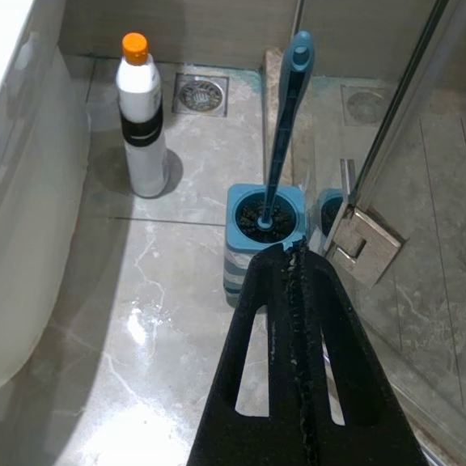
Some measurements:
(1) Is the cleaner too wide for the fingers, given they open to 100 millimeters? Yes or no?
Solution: no
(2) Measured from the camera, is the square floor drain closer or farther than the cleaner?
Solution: farther
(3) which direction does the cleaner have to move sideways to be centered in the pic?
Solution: right
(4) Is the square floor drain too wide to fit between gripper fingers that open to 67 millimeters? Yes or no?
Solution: yes
